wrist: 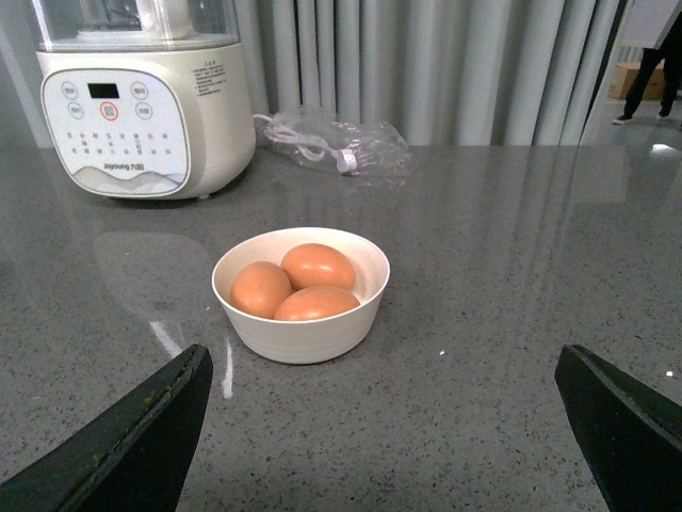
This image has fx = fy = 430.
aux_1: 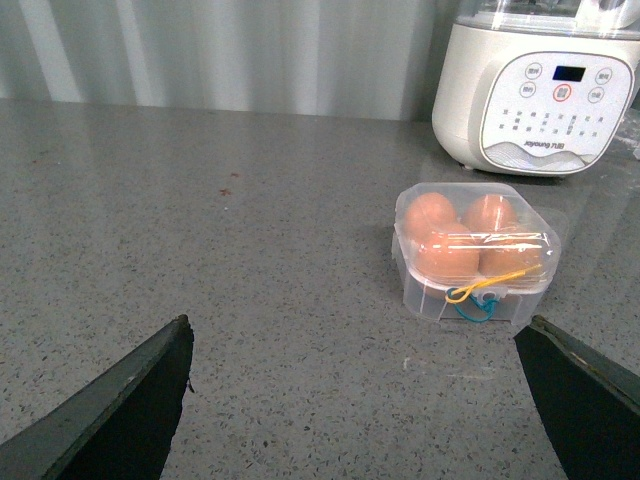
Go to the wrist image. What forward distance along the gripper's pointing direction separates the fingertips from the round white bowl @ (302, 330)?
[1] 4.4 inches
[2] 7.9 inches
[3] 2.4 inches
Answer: 1
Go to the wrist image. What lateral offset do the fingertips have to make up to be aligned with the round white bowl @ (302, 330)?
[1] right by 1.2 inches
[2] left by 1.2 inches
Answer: 2
